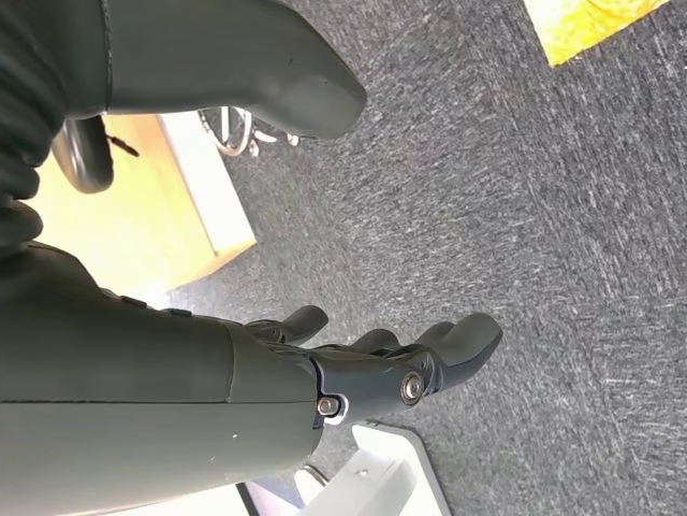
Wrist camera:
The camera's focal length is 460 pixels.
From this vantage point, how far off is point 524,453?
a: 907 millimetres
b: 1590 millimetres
a
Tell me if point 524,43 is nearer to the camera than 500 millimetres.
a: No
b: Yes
a
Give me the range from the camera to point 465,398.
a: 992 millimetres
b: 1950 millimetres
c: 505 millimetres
a
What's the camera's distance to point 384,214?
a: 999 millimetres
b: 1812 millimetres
a
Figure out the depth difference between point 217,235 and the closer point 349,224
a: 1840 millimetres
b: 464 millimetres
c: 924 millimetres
b
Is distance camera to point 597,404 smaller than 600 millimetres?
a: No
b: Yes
a
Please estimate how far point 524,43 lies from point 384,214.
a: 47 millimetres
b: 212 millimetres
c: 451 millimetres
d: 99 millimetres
c
